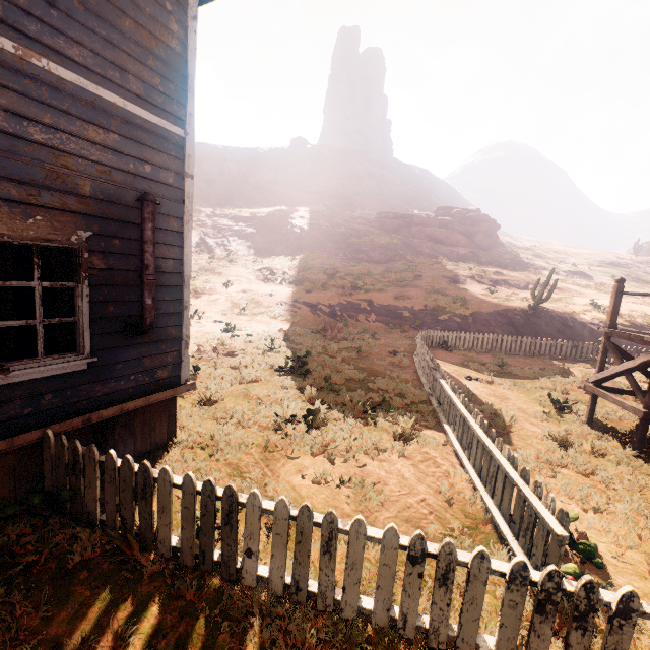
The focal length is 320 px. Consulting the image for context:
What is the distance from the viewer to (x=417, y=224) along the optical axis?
43.8 meters

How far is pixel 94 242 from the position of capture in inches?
161

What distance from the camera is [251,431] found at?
20.8ft

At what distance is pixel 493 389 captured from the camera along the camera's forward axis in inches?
405

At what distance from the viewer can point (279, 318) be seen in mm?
20250

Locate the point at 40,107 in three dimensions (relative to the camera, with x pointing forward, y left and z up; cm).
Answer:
(346, 303, 232)

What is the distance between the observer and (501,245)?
49344 mm

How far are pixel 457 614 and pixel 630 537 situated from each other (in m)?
3.02

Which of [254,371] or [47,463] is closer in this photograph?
[47,463]

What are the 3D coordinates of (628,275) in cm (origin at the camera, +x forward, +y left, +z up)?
(4072, -3798, 617)

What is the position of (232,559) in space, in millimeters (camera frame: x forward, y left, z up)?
(3236, 925, -2331)

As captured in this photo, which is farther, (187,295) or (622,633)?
(187,295)

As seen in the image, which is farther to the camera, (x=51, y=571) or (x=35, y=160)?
(x=35, y=160)

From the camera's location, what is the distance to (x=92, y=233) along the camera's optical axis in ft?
13.2

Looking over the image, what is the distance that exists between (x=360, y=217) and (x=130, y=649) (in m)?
52.6

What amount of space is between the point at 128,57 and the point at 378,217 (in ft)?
152

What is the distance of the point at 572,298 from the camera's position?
25.7 meters

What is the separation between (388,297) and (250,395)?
17.9 metres

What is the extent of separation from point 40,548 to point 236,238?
42.1 metres

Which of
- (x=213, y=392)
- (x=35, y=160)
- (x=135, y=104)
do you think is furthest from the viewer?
(x=213, y=392)

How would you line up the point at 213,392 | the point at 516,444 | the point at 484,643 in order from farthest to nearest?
1. the point at 213,392
2. the point at 516,444
3. the point at 484,643

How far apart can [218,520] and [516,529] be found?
3.67 metres

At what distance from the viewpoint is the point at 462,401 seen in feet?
20.7
